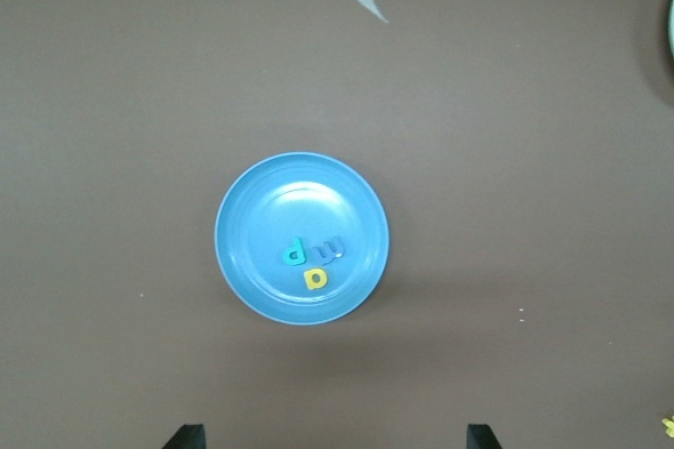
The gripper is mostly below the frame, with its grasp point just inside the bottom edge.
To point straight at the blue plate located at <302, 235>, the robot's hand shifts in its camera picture up.
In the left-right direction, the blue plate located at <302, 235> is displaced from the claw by 6.5 centimetres to the left.
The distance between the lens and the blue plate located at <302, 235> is 52.0 centimetres.
